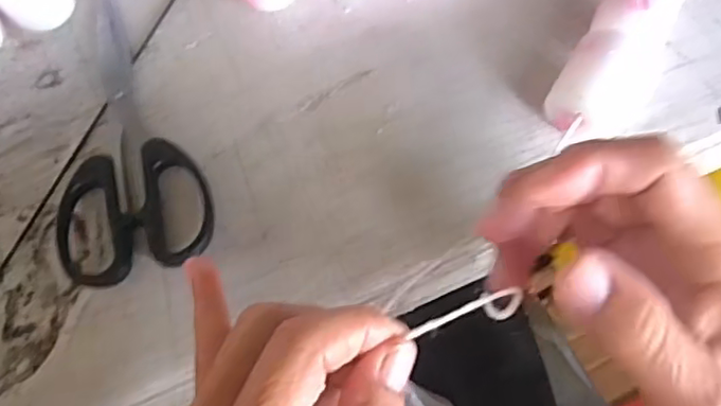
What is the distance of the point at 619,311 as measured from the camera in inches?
7.35

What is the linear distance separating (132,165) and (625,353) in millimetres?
219

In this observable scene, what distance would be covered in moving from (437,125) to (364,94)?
0.131ft

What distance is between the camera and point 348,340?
196 mm

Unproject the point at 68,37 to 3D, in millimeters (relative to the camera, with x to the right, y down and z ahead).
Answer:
(-158, -90, 337)

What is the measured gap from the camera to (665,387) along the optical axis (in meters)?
0.19

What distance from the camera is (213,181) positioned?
0.30m

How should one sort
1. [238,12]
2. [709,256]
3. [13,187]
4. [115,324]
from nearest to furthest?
[709,256] → [115,324] → [13,187] → [238,12]

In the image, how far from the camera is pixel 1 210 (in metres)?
0.30

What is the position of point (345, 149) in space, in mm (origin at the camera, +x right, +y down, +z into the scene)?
(-7, -26, 308)

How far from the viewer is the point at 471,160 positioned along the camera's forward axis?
30.4 cm

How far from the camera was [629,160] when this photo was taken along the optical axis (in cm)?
19.4

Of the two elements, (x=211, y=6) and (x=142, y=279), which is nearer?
(x=142, y=279)

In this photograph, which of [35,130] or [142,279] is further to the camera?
[35,130]

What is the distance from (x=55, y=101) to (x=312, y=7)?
142 millimetres

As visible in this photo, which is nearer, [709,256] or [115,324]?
[709,256]

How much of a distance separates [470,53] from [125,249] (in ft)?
0.64

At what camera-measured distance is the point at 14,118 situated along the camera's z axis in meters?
0.32

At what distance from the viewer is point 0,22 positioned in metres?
0.33

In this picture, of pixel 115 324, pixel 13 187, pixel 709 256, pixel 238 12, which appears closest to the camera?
pixel 709 256

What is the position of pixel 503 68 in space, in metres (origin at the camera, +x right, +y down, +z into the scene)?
(0.073, -0.070, 0.326)
